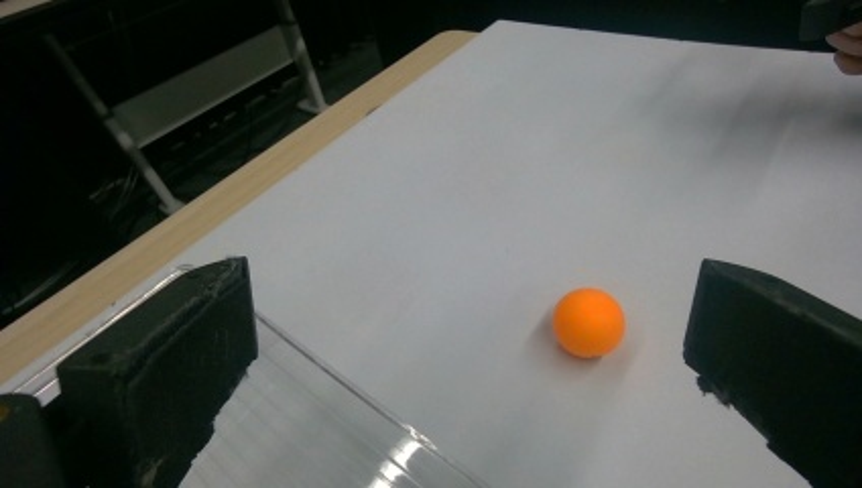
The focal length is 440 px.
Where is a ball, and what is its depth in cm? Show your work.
Position in the image: (588, 324)
Opposite edges: (551, 323), (625, 323)
Size in pixels = 625 - 551 = 74 px
True size ~ 4.0 cm
Depth = focal length * true size / size in pixels = 440 * 4.0 / 74 = 23.8 cm
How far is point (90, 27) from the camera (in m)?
1.304
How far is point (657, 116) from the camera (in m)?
0.425
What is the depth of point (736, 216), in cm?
32.5
